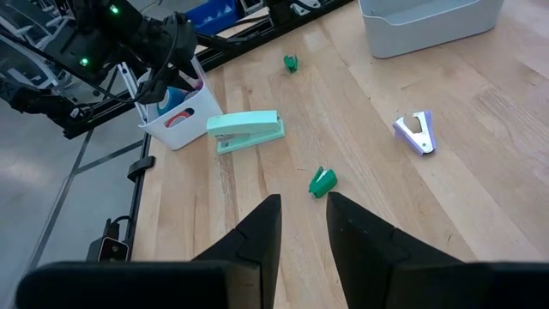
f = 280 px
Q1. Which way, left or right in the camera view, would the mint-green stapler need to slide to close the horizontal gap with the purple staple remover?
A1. right

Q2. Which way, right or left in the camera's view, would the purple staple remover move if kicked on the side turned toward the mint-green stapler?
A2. right

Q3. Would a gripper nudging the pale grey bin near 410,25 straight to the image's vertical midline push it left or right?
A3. left

